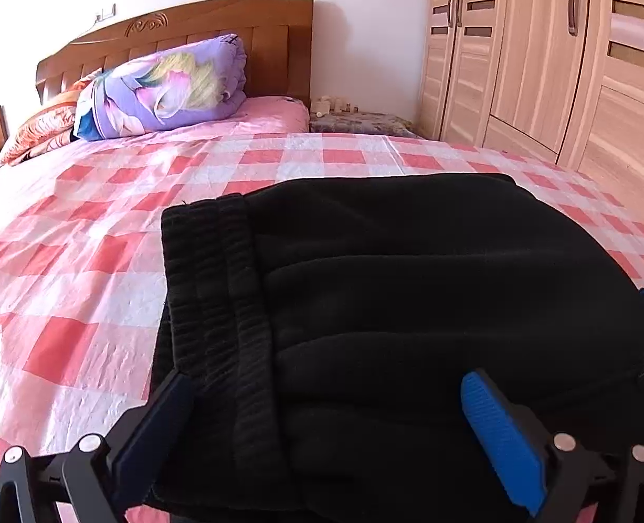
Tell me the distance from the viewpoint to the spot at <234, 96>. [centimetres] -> 119.0cm.
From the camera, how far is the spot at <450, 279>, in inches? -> 6.1in.
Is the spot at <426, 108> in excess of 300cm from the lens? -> No.
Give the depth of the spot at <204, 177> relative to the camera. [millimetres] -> 395mm.
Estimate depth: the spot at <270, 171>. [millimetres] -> 402mm.
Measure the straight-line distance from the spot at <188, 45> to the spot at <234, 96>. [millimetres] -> 323mm.
